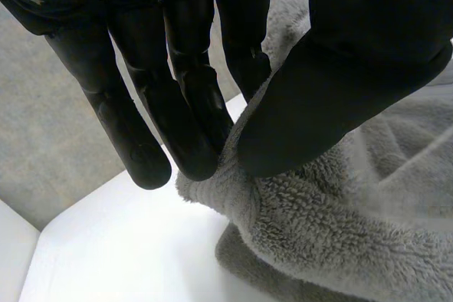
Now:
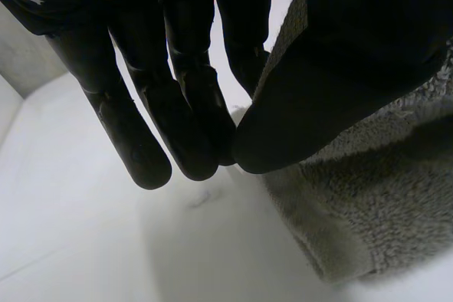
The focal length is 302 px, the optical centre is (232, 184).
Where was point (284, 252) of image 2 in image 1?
out of view
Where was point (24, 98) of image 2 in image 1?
[40, 231]
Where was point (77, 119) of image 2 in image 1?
[90, 271]
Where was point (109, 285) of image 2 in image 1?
out of view
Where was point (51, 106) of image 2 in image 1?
[65, 248]
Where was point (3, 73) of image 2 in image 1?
[21, 212]
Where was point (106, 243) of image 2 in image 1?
out of view
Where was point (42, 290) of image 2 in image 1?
out of view
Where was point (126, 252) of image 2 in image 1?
out of view
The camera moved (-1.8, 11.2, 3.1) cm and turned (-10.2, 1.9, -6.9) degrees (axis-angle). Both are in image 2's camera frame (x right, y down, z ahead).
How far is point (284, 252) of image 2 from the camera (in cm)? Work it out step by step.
In image 1: out of view, so can't triangulate
Depth by eye ≈ 15.9 cm
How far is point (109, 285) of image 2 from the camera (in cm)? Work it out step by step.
In image 1: out of view, so can't triangulate
Depth by eye ≈ 18.7 cm
